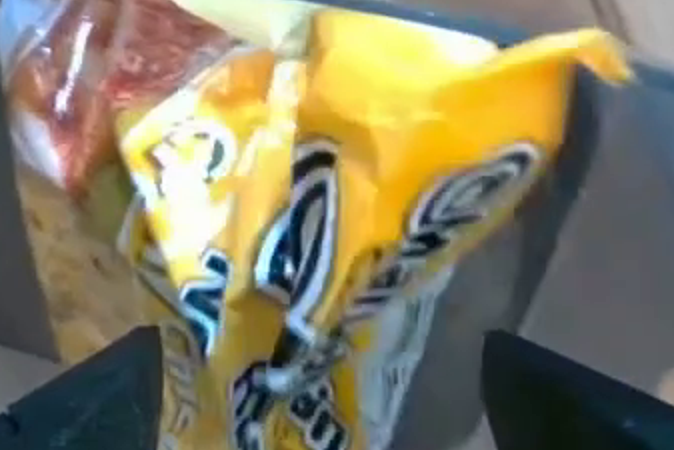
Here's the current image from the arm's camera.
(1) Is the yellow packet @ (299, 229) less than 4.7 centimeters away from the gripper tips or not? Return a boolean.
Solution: True
